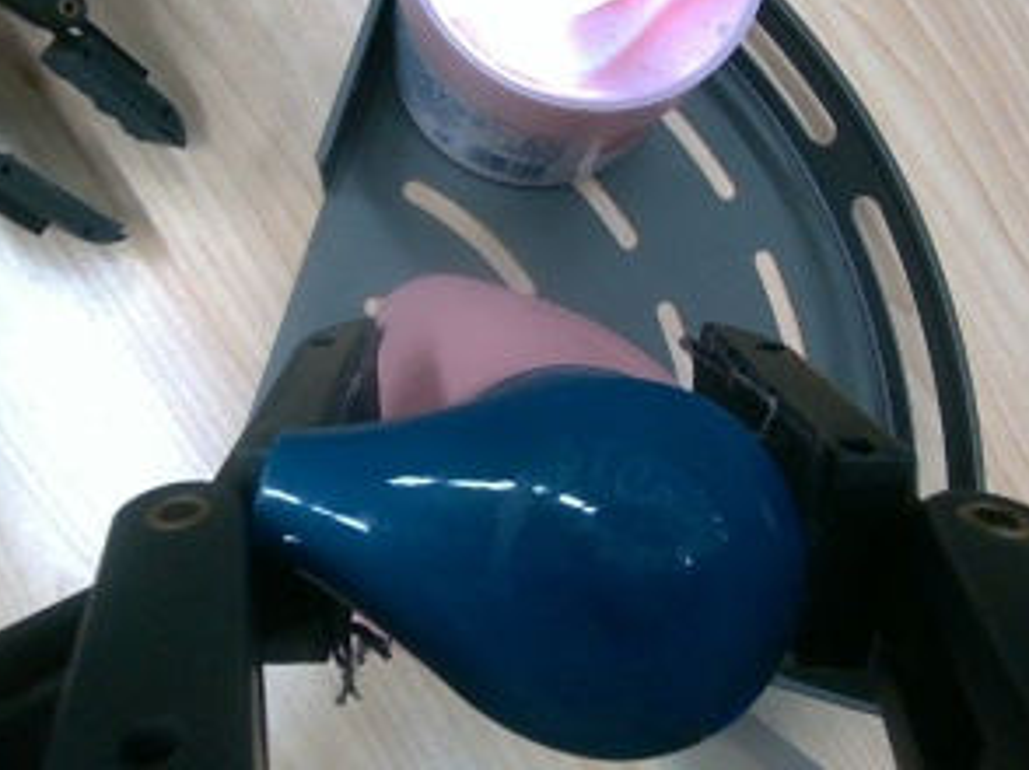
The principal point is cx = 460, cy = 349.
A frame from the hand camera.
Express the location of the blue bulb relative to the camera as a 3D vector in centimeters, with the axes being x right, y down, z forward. 0.8, 1.6, 6.9
